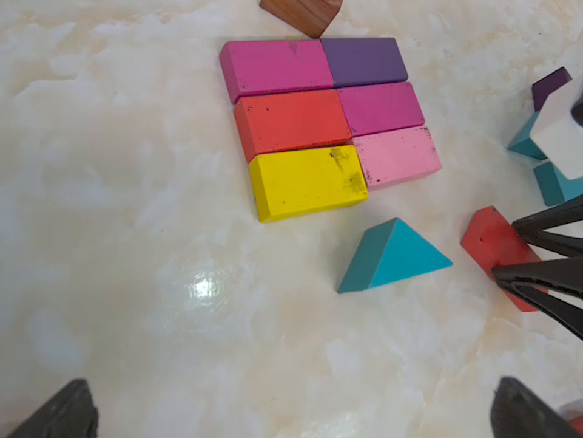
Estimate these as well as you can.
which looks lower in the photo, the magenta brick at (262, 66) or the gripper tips The gripper tips are lower in the photo.
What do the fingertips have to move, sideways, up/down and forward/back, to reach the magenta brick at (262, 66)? To get to the magenta brick at (262, 66): 1.8 cm to the left, 3.6 cm up and 15.8 cm forward.
